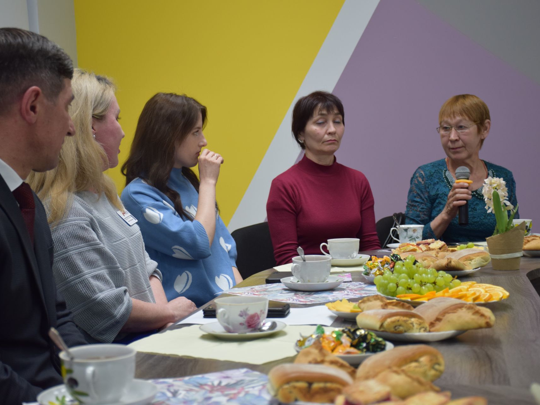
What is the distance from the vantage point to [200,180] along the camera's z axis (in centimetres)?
221

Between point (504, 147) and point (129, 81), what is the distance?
267cm

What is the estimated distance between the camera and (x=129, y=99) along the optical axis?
161 inches

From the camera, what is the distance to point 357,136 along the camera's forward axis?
3825 millimetres

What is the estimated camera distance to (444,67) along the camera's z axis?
3.71 meters

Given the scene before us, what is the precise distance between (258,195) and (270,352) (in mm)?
3060

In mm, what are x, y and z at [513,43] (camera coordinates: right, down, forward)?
(1586, -1038, 3644)

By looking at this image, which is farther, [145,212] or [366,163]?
[366,163]

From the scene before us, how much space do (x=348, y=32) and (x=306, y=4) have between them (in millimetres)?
345

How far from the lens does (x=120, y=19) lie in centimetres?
406

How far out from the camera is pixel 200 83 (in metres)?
3.99

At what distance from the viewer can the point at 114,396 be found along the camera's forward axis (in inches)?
23.7

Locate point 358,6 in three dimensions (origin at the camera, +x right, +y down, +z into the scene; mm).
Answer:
(601, -1329, 3765)

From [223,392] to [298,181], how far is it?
2.01 meters

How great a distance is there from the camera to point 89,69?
13.7ft

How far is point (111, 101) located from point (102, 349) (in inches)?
48.4

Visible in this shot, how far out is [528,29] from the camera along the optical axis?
363cm

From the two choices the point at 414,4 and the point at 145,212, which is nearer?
the point at 145,212

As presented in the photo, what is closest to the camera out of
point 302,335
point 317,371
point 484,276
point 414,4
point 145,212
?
point 317,371

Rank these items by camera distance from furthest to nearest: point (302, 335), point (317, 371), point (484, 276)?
point (484, 276)
point (302, 335)
point (317, 371)

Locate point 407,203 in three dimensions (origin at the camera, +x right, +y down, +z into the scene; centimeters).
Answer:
(73, 1, 297)

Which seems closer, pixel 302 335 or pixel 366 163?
pixel 302 335

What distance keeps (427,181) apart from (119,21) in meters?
2.57
